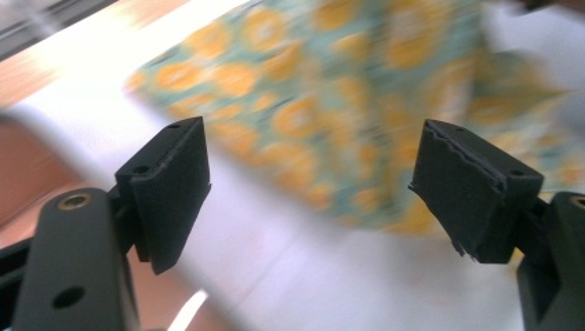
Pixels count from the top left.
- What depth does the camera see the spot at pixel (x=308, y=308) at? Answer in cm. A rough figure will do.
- 22 centimeters
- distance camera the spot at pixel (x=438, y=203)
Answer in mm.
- 98 millimeters
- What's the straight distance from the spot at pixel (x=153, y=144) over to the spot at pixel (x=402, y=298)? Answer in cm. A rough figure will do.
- 21 centimeters
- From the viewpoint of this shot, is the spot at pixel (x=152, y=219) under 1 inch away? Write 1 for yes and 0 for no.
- 0
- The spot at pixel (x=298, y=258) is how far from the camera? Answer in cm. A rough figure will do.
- 24 centimeters
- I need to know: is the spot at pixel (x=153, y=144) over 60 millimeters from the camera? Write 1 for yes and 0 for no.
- 1
